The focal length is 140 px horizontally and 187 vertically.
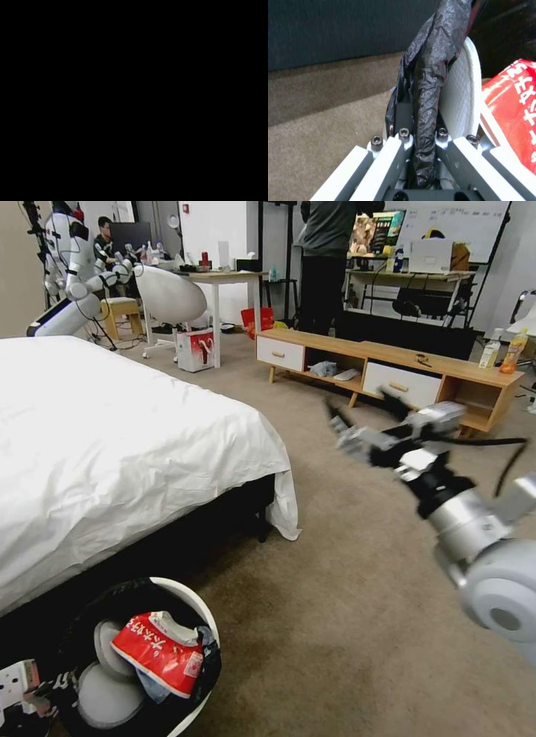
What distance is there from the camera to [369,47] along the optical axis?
1.079ft

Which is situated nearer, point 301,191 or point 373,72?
point 301,191

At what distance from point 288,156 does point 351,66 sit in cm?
30.7

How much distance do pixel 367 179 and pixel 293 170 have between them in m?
0.423

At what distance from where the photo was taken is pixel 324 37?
0.261 m

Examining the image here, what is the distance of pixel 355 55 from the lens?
1.059 ft

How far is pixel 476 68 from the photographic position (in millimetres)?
107

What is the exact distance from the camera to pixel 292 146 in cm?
38.5

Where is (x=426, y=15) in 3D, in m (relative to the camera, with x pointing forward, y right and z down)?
(0.354, 0.065, -0.163)

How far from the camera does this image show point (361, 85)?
0.537m

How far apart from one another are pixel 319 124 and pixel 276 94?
14.6 centimetres

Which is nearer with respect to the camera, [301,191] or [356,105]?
[301,191]

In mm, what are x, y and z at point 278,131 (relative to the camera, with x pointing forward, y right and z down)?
(388, -353, 68)

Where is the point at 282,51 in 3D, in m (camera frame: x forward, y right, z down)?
(0.239, -0.210, -0.064)

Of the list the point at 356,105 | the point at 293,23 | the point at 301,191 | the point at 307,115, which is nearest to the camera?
the point at 293,23

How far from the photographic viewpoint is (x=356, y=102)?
50.3 cm

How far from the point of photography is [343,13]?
250mm

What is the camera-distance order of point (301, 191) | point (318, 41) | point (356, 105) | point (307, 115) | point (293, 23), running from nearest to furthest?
point (293, 23), point (318, 41), point (301, 191), point (307, 115), point (356, 105)

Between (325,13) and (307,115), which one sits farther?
(307,115)

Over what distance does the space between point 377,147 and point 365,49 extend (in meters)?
0.269

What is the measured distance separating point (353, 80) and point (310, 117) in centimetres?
17.5

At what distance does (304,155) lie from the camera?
1.266ft

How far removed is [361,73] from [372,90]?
0.241 ft
